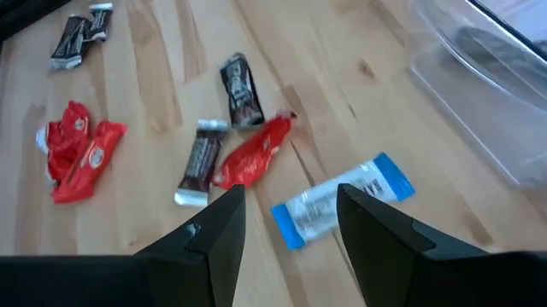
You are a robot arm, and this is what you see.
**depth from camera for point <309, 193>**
19.8 centimeters.

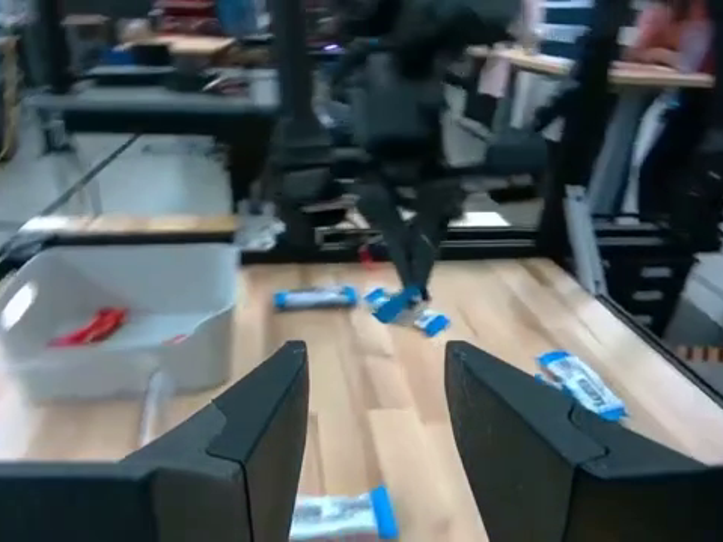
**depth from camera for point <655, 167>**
233.6 centimeters.

